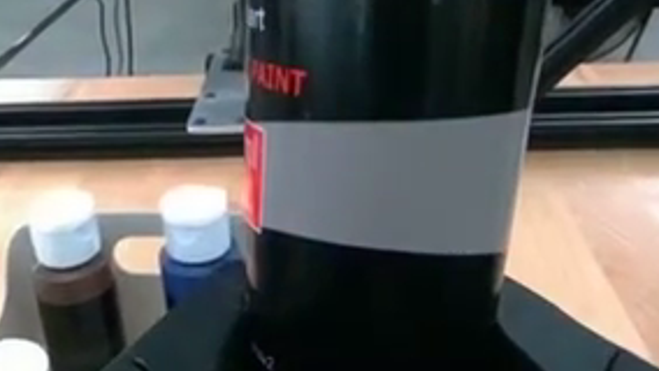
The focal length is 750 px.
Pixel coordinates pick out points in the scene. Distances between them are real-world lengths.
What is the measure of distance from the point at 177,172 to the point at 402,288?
1.555 feet

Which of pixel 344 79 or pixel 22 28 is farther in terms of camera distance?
pixel 22 28

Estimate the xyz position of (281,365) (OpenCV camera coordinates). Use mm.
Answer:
(-5, 19, 83)

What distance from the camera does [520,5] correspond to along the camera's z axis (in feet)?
0.243

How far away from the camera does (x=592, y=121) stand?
55.6 centimetres

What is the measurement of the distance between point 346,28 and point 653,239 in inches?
16.77

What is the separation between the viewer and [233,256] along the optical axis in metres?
0.307

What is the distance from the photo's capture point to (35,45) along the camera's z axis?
10.810 feet

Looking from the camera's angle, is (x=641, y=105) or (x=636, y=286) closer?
(x=636, y=286)

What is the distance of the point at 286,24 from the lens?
7.4 cm

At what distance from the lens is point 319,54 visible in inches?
2.85

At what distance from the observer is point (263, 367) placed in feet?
0.277

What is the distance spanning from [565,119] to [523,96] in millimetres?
508

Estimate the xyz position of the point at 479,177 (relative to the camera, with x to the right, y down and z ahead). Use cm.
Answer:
(1.5, -0.1, 7.7)

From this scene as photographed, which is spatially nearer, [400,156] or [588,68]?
[400,156]

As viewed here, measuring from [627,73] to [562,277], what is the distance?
1.021 feet

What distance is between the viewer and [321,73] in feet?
0.239
